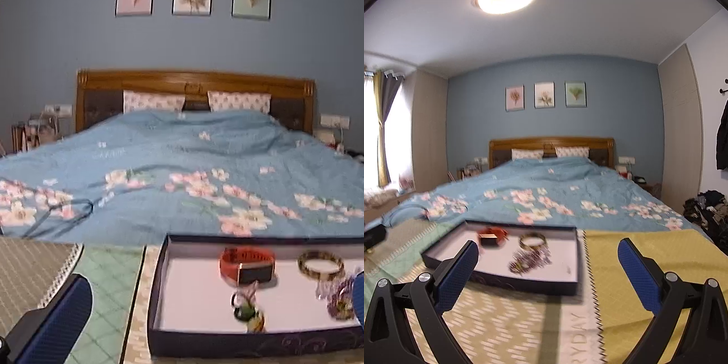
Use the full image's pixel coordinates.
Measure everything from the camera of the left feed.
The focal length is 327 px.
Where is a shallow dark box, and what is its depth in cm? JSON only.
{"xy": [165, 318], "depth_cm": 29.1}
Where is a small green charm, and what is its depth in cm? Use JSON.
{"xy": [248, 313], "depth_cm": 29.5}
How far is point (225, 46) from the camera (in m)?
2.298
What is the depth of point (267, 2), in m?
2.213
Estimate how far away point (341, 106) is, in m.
2.455
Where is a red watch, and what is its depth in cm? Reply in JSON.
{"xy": [248, 266], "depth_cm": 35.2}
